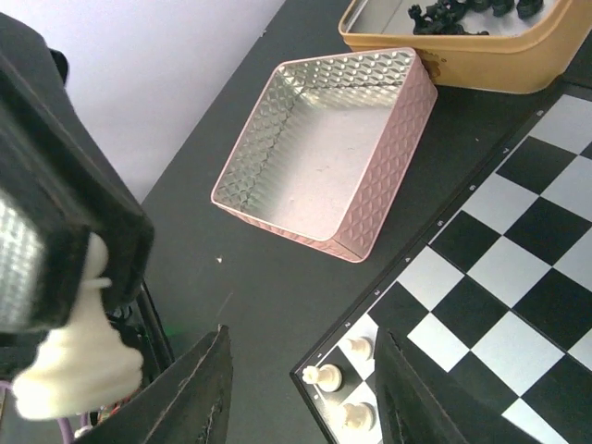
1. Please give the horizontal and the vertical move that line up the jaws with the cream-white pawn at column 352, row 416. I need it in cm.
right: 3 cm and down: 12 cm
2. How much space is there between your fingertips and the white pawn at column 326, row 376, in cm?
17 cm
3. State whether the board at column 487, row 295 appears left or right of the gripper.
right
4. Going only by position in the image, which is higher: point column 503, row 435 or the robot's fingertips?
the robot's fingertips
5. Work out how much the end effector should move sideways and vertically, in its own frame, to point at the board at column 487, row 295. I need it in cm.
right: 11 cm and down: 6 cm
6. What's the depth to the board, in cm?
21 cm
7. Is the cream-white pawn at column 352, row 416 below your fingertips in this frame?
yes
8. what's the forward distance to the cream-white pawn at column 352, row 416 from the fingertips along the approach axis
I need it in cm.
7 cm
